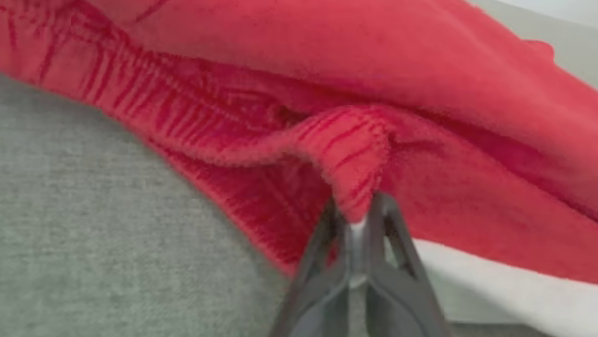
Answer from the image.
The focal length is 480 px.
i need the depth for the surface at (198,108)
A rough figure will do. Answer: 12 cm.
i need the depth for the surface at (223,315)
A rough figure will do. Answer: 10 cm.
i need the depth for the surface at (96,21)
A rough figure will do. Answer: 12 cm.
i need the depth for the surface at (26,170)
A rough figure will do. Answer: 11 cm.
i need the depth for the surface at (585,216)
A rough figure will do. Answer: 12 cm.
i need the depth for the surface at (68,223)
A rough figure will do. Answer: 10 cm.
